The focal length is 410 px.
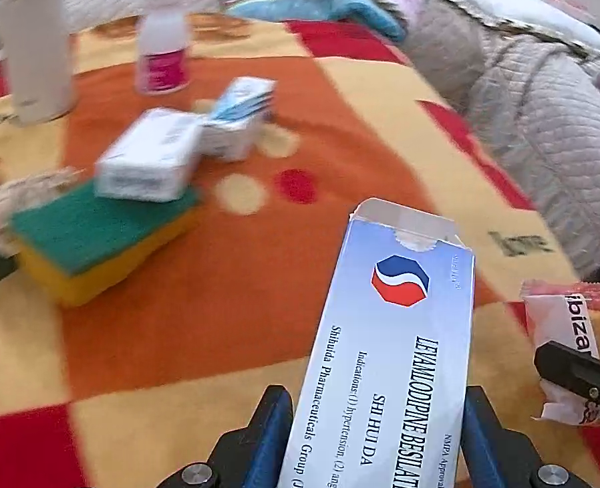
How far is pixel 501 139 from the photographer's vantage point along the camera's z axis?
3.420 feet

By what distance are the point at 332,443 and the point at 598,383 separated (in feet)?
0.395

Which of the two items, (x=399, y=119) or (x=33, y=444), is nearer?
(x=33, y=444)

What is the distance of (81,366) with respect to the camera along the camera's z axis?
184 mm

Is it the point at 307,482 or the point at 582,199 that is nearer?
the point at 307,482

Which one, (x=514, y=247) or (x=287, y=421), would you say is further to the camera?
(x=514, y=247)

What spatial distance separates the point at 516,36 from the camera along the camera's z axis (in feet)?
3.543

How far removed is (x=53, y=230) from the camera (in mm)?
184

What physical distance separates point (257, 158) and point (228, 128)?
3.6 centimetres

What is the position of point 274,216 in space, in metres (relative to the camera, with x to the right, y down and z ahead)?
(-0.016, -0.018, 0.264)

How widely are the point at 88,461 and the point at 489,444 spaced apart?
0.560 ft

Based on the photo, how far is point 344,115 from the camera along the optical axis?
0.350 m

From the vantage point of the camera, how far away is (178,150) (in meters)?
0.223

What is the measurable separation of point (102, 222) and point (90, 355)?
6.7 centimetres

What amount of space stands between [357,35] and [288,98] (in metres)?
0.227

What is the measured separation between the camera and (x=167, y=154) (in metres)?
0.215

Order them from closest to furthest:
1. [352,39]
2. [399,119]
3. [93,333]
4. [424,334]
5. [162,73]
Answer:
1. [424,334]
2. [93,333]
3. [162,73]
4. [399,119]
5. [352,39]

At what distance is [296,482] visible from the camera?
3.41 inches

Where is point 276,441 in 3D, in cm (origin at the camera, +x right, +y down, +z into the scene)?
(-0.7, 4.8, 9.3)

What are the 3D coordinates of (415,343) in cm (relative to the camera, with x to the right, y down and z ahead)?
(3.2, 2.8, 11.1)

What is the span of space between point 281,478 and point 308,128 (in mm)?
284

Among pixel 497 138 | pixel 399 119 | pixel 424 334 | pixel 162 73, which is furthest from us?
pixel 497 138

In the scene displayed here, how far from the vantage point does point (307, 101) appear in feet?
1.187
